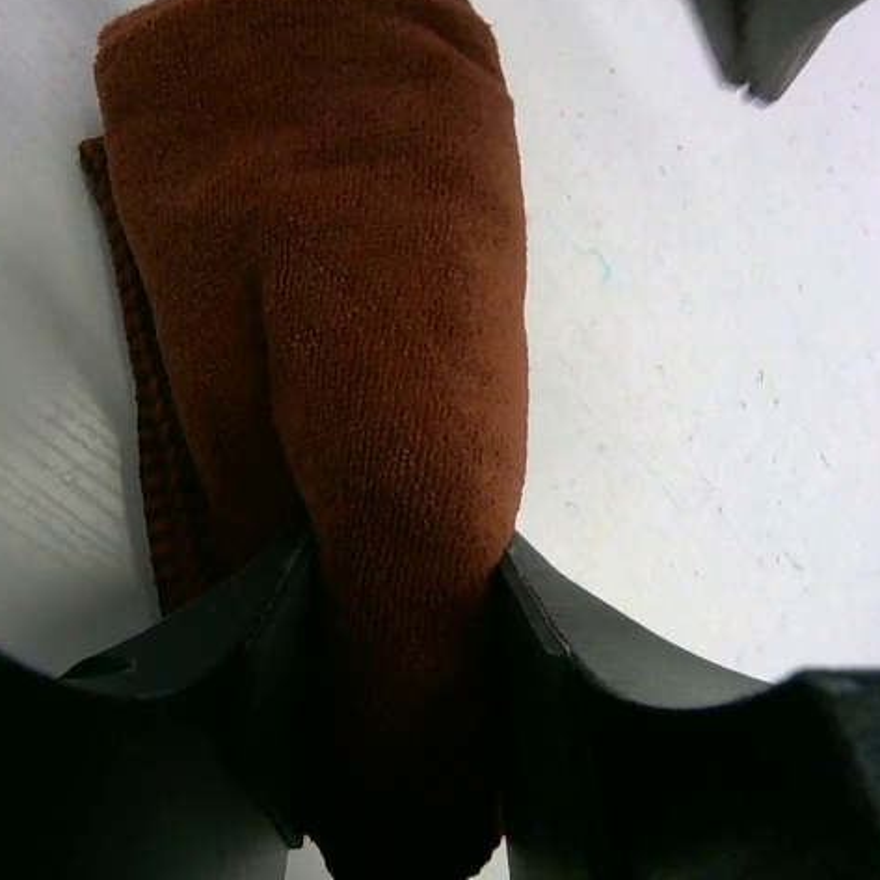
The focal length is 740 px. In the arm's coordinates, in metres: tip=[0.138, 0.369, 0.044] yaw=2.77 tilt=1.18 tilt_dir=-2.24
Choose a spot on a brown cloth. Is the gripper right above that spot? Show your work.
Brown cloth: at (306, 162)
Where the gripper would land: (402, 533)
Gap right in the image: about -0.032 m
Gap up in the image: about 0.065 m
Image right, in the arm's axes = (cos(yaw), sin(yaw)) = (cos(2.77), sin(2.77)) = (-0.932, 0.363)
Image up, in the arm's axes = (-sin(yaw), cos(yaw)) = (-0.363, -0.932)
Move = gap right * image right + gap up * image up = -0.032 * (-0.932, 0.363) + 0.065 * (-0.363, -0.932) = (0.006, -0.072) m
New position = tip + move = (0.138, 0.369) + (0.006, -0.072) = (0.144, 0.297) m
Distance to move = sqrt(0.006^2 + (-0.072)^2) = 0.072 m
Lined up (within 0.02 m)? 0.072 >= 0.02, so no
